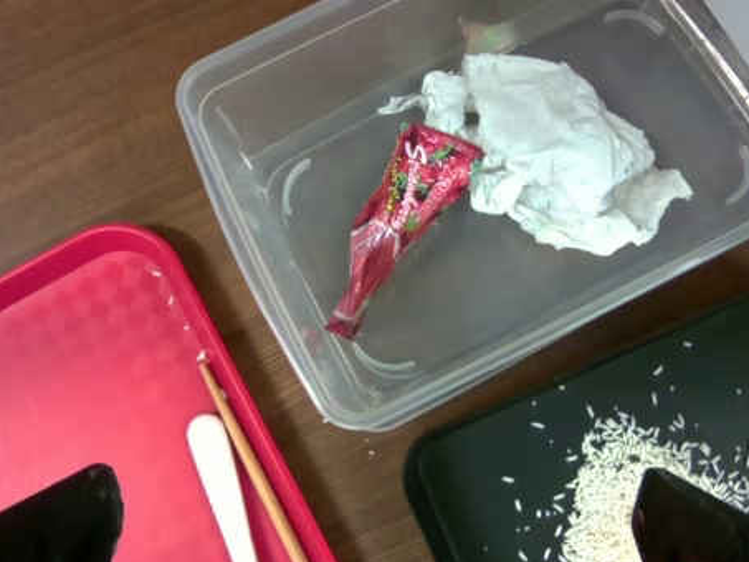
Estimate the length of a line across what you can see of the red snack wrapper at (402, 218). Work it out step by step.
Physical size ~ 13.4 cm
Endpoints: (341, 336), (447, 134)
Apparent size = sqrt((447 - 341)**2 + (336 - 134)**2) = 228 px
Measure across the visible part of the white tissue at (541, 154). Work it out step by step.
Physical size ~ 14.9 cm
Endpoints: (453, 74), (638, 243)
Apparent size = sqrt((638 - 453)**2 + (243 - 74)**2) = 251 px
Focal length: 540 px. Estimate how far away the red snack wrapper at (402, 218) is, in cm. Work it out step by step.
Depth = focal length * physical size / apparent size = 540 * 13.4 / 228 = 31.7 cm
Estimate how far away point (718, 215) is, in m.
0.326
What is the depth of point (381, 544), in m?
0.302
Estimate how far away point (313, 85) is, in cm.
29.5
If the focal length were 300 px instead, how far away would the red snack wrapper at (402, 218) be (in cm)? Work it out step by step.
Depth = focal length * physical size / apparent size = 300 * 13.4 / 228 = 17.6 cm
